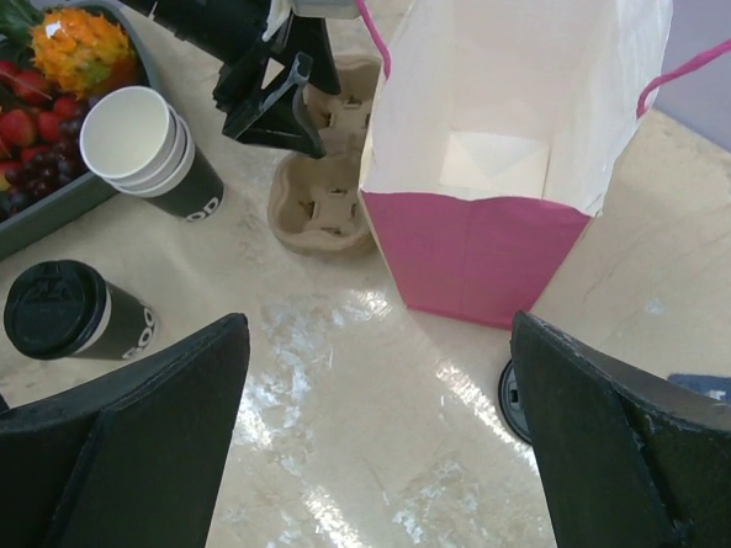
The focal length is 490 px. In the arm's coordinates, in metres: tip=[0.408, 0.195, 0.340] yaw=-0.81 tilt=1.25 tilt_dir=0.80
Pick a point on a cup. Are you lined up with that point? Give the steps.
Cup: at (65, 312)
Spot straight below the gripper: (428, 410)
Gap right in the image ≈ -0.294 m
Gap up in the image ≈ 0.071 m
Image right, in the arm's axes = (cos(yaw), sin(yaw)) = (cos(-0.81), sin(-0.81)) = (0.689, -0.724)
Image up, in the arm's axes = (-sin(yaw), cos(yaw)) = (0.724, 0.689)
Move = gap right × image right + gap up × image up = -0.294 × (0.689, -0.724) + 0.071 × (0.724, 0.689) = (-0.151, 0.262) m
New position = tip + move = (0.408, 0.195) + (-0.151, 0.262) = (0.257, 0.457) m
Distance to move = √((-0.151)² + 0.262²) = 0.302 m
Lined up (within 0.02 m)? 0.302 ≥ 0.02, so no
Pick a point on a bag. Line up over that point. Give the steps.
Bag: at (503, 121)
Spot straight below the gripper: (428, 410)
Gap right in the image ≈ 0.089 m
Gap up in the image ≈ 0.282 m
Image right, in the arm's axes = (cos(yaw), sin(yaw)) = (cos(-0.81), sin(-0.81)) = (0.689, -0.724)
Image up, in the arm's axes = (-sin(yaw), cos(yaw)) = (0.724, 0.689)
Move = gap right × image right + gap up × image up = 0.089 × (0.689, -0.724) + 0.282 × (0.724, 0.689) = (0.265, 0.130) m
New position = tip + move = (0.408, 0.195) + (0.265, 0.130) = (0.673, 0.325) m
Distance to move = √(0.265² + 0.130²) = 0.295 m
Lined up before moving (within 0.02 m)? 0.295 ≥ 0.02, so no
